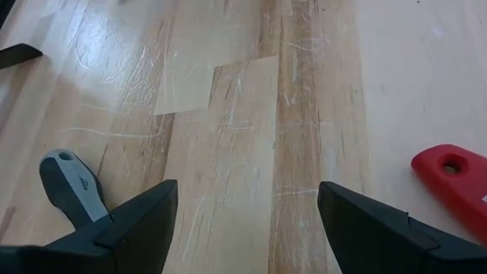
In the wrist camera's image, what's the vertical gap between the red handle @ 462,186 and the gripper's pointing direction in centimeters? -> 0.7cm up
Relative to my fingertips, how far to the side is the red handle @ 462,186 in centimeters? -> 7.8cm right
In this image, how far are the gripper's fingertips from the grey handle @ 70,186 in centimeters? -> 11.9cm
